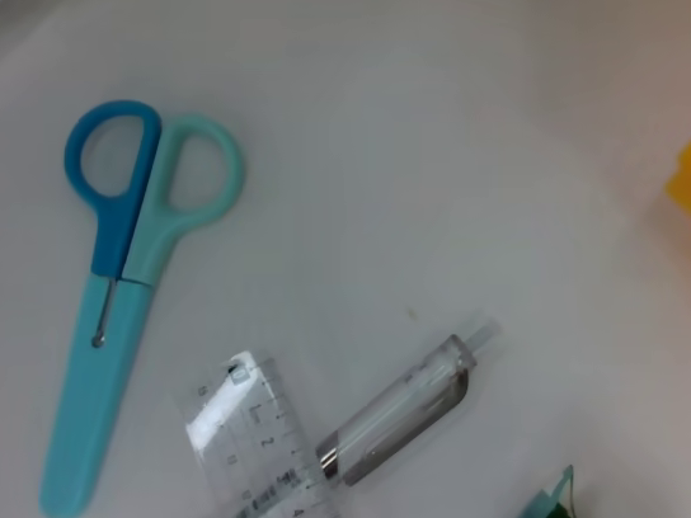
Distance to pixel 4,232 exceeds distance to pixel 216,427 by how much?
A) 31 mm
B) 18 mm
A) 31 mm
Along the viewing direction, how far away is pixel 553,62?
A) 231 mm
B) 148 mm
A) 231 mm
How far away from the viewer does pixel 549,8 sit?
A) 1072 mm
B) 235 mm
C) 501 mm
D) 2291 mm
B) 235 mm
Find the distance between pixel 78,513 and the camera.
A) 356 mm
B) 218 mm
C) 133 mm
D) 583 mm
B) 218 mm
